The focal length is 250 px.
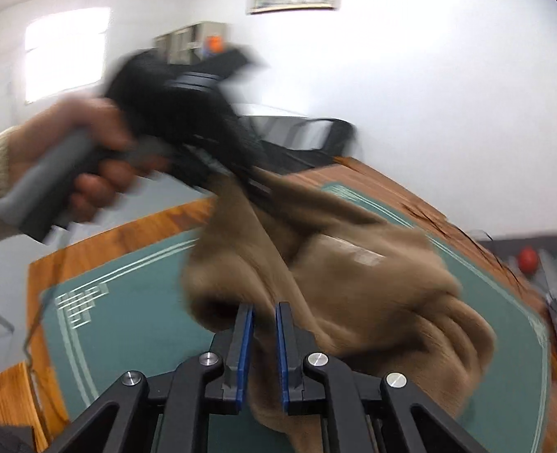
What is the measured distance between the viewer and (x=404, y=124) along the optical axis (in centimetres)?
162.9

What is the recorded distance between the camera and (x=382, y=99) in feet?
5.468

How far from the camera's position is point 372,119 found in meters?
1.800

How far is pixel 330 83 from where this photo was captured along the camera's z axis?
6.325 feet

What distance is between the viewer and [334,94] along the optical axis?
1.954 meters

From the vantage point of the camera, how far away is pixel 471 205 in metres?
1.453

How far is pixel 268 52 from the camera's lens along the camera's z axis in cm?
223.7

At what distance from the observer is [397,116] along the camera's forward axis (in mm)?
1644

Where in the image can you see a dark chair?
(340,138)

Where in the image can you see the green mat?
[127,325]
